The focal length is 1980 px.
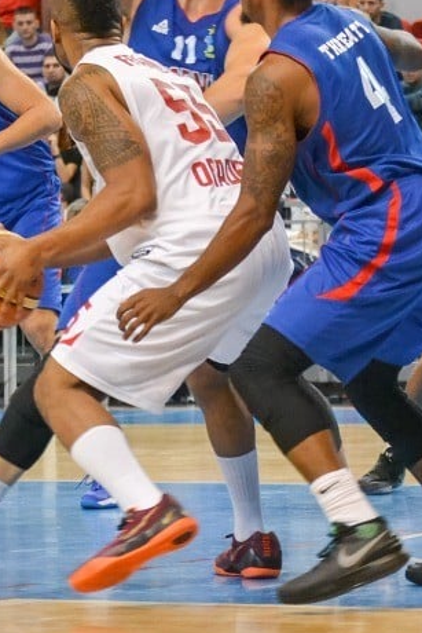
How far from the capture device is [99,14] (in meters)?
5.32

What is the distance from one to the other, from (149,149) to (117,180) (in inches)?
5.4

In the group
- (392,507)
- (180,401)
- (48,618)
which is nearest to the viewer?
(48,618)

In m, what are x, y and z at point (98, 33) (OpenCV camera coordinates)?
(-0.30, -0.76, 5.32)

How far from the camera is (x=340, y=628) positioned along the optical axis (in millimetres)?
4665

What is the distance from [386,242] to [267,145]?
0.48m

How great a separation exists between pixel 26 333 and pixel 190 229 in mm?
3221

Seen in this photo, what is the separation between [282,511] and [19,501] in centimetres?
126

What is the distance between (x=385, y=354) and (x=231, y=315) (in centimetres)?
41

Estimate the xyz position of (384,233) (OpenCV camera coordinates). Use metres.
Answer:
(0.44, -0.21, 5.06)

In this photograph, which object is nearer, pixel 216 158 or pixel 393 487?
pixel 216 158

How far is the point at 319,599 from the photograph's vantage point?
4922 mm

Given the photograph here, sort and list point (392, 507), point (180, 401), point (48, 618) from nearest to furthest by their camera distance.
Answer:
1. point (48, 618)
2. point (392, 507)
3. point (180, 401)

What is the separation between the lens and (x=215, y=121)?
532 centimetres

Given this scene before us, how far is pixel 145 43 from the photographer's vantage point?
6.58m

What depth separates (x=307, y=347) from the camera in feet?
16.4

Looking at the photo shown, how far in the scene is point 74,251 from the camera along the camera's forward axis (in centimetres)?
499

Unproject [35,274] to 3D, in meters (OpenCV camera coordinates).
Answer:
(-0.44, -0.11, 4.97)

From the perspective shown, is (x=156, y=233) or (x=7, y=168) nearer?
(x=156, y=233)

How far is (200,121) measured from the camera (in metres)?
5.23

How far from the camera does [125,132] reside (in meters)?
5.04

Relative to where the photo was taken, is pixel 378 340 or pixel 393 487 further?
pixel 393 487

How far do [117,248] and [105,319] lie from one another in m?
0.42
